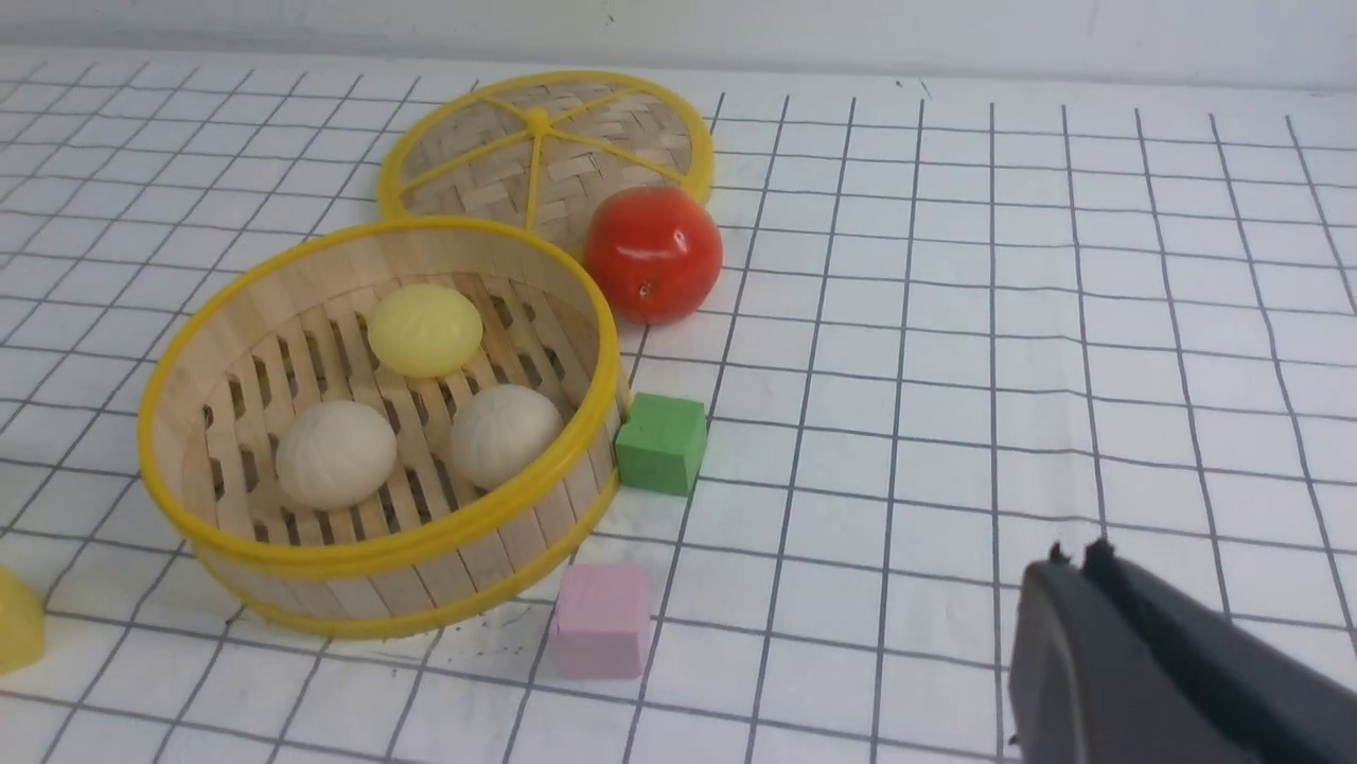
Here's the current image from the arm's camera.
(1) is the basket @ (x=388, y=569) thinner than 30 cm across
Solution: yes
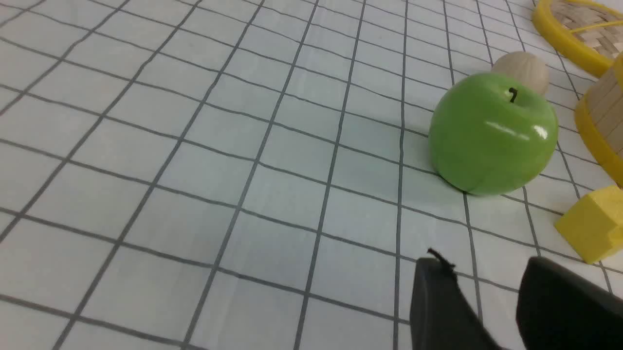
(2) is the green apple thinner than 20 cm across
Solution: yes
